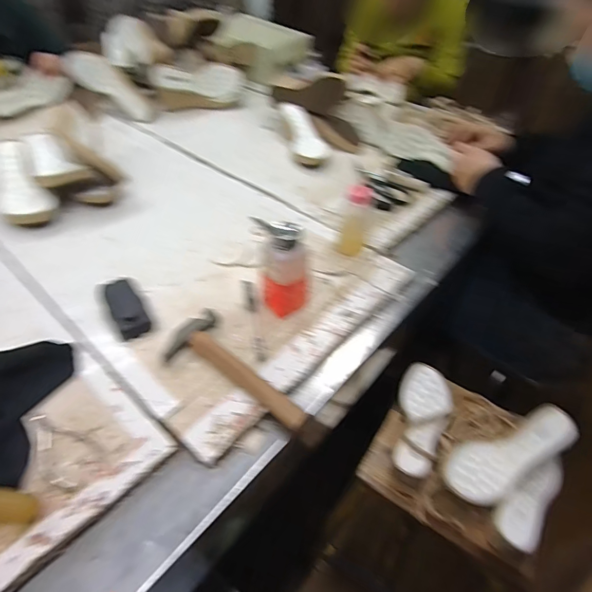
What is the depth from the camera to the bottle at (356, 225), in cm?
63.5
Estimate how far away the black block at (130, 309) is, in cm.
55.0
